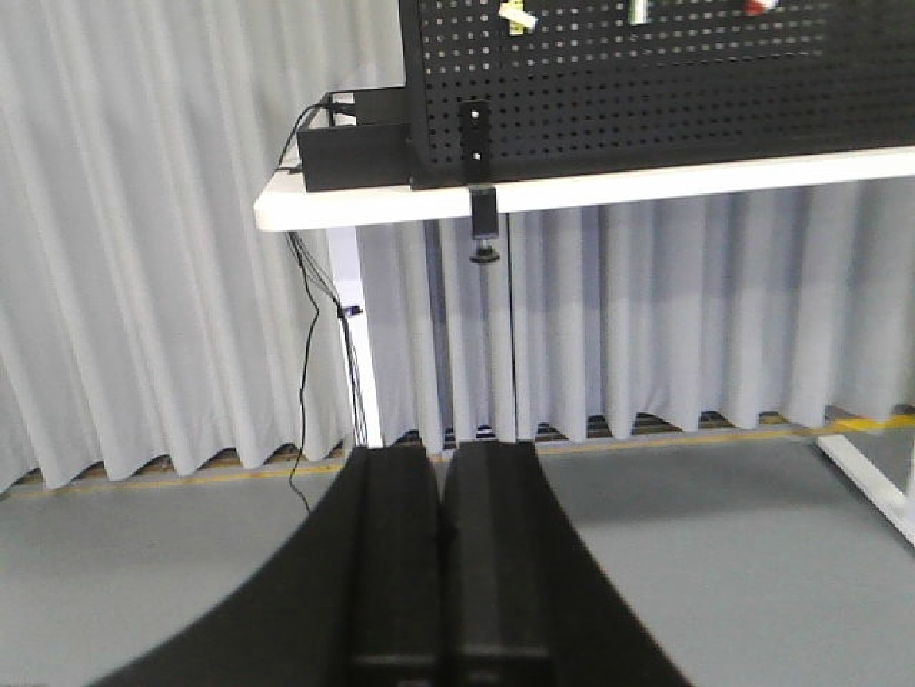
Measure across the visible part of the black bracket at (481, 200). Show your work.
Physical span ≈ 18.2 cm
Opposite edges: (473, 100), (486, 263)
Span in pixels = √((486 − 473)² + (263 − 100)²) = 164 px
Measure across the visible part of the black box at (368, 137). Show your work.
Physical span ≈ 12.7 cm
Opposite edges: (298, 143), (408, 135)
Span in pixels = √((408 − 298)² + (143 − 135)²) = 110 px
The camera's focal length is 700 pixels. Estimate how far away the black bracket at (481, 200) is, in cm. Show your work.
Depth = focal length × physical span / span in pixels = 700 × 18.2 / 164 = 77.7 cm
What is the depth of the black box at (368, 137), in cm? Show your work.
Depth = focal length × physical span / span in pixels = 700 × 12.7 / 110 = 80.8 cm
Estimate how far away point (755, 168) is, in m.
0.803
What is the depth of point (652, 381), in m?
1.763
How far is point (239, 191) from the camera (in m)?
1.547
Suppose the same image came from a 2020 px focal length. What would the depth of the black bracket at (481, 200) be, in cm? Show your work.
Depth = focal length × physical span / span in pixels = 2020 × 18.2 / 164 = 224.2 cm
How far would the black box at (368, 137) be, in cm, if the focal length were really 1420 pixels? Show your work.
Depth = focal length × physical span / span in pixels = 1420 × 12.7 / 110 = 163.9 cm
